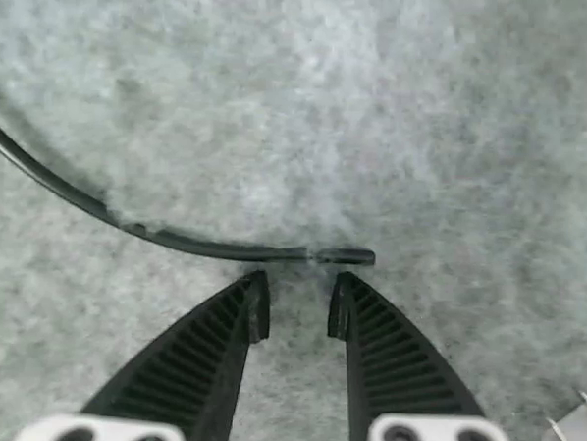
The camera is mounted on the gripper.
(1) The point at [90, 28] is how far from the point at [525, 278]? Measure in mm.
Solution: 141mm
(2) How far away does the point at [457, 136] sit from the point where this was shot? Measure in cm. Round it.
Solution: 12cm
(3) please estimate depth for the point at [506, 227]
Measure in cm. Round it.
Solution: 13cm
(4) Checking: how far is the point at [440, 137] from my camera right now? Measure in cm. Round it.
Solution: 12cm
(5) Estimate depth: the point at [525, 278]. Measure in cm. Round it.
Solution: 14cm
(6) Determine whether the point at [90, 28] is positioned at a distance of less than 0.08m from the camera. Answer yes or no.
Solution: no
